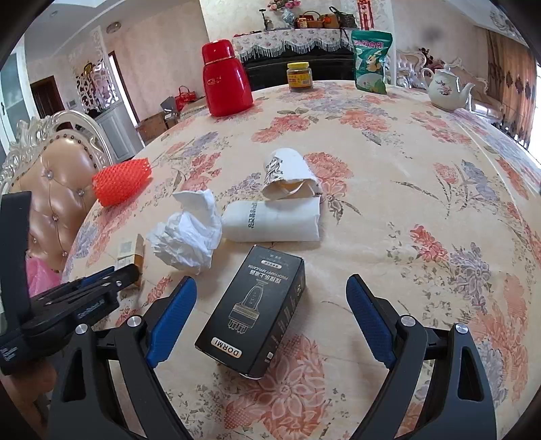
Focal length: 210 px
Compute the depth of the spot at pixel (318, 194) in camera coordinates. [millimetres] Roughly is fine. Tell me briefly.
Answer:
The depth is 208 millimeters.
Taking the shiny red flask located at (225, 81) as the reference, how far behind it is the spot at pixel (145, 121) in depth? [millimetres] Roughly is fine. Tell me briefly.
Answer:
Roughly 2555 millimeters farther from the camera.
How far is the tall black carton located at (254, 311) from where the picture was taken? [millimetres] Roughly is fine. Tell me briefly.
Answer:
115 millimeters.
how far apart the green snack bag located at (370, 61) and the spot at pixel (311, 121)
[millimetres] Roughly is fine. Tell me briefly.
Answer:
Straight line: 414 millimeters.
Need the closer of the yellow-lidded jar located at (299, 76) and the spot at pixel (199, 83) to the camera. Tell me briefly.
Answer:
The nearer one is the yellow-lidded jar located at (299, 76).
